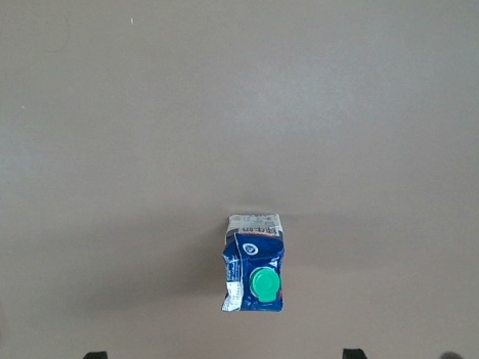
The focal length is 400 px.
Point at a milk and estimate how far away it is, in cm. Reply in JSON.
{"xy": [255, 275], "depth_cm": 41.5}
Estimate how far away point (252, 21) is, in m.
0.562
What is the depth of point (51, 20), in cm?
56.1
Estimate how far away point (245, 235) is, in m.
0.453
